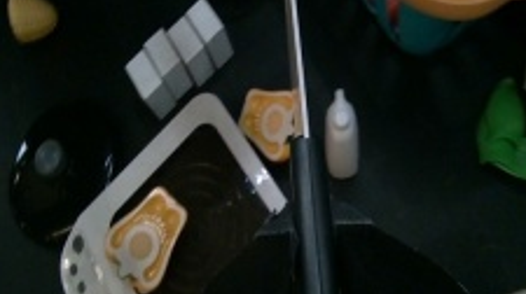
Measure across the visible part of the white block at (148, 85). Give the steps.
True size ~ 2.1 cm
Opposite edges: (138, 93), (159, 79)
Size in the image = sqrt((159 - 138)**2 + (93 - 79)**2) = 25 px
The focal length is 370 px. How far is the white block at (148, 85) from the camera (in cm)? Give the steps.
Distance = focal length * true size / size in the image = 370 * 2.1 / 25 = 31.1 cm
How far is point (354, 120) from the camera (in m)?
0.27
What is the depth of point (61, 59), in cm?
38.6
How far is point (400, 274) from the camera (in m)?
0.09
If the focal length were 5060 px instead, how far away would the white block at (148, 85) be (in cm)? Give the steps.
Distance = focal length * true size / size in the image = 5060 * 2.1 / 25 = 425.0 cm
